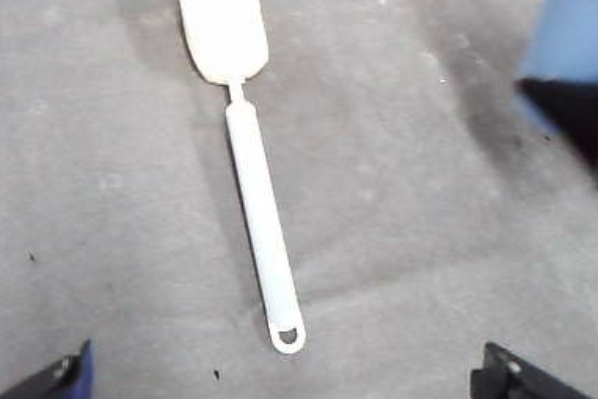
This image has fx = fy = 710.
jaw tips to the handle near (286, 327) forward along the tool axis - 23 centimetres
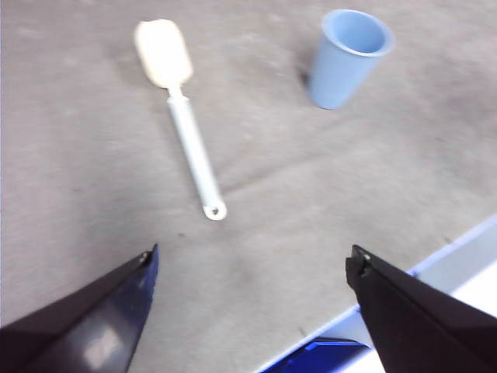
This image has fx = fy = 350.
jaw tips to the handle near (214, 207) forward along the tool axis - 24 centimetres
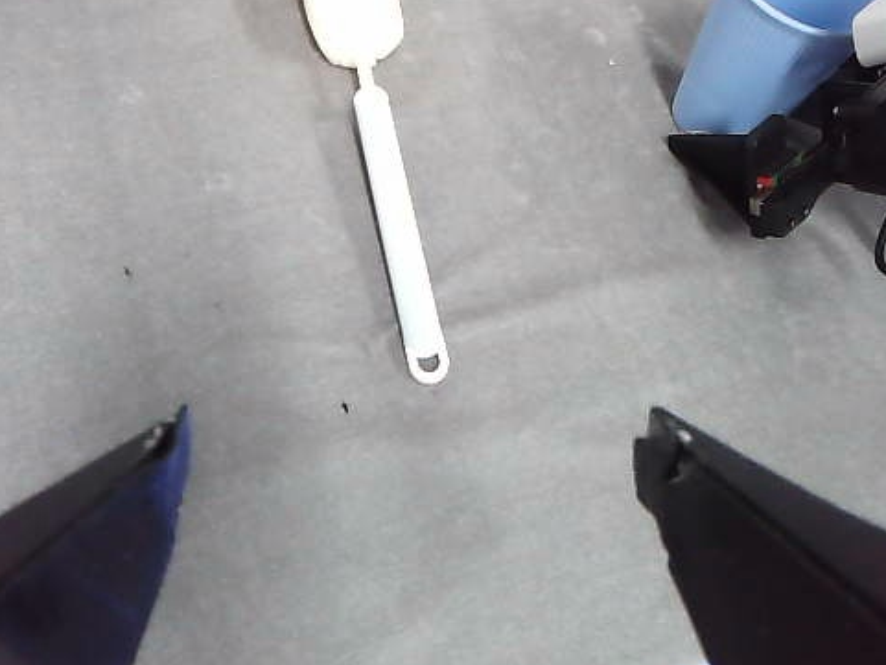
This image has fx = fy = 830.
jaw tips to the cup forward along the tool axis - 30 centimetres
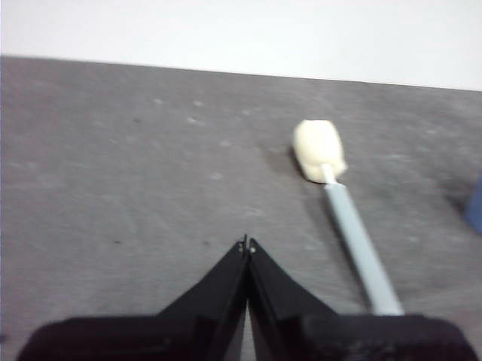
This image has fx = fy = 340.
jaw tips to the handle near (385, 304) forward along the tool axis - 9 centimetres
